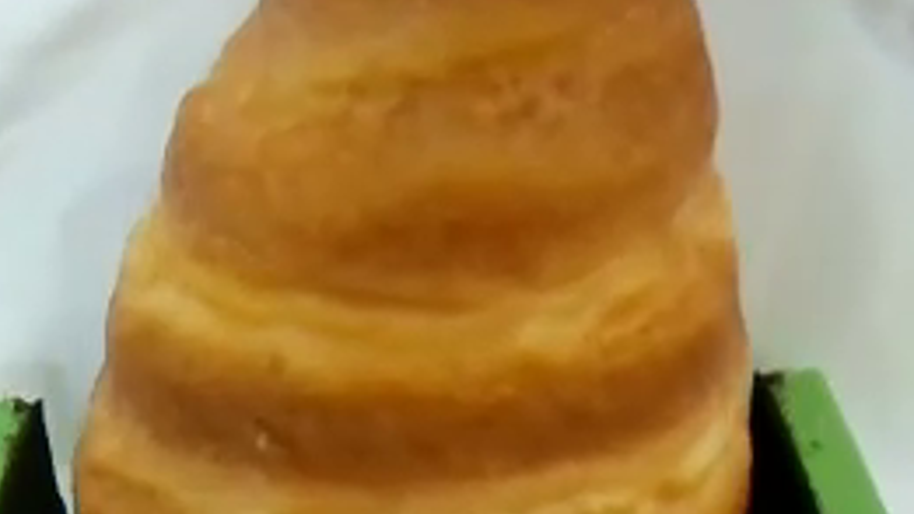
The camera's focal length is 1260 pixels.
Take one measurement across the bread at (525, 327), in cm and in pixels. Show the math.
Physical size ~ 5.9 cm
Edge pixels: (126, 248), (751, 373)
Apparent size = sqrt((751 - 126)**2 + (373 - 248)**2) = 637 px
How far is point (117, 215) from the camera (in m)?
0.14
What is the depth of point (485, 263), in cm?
10.1
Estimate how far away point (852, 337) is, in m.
0.14
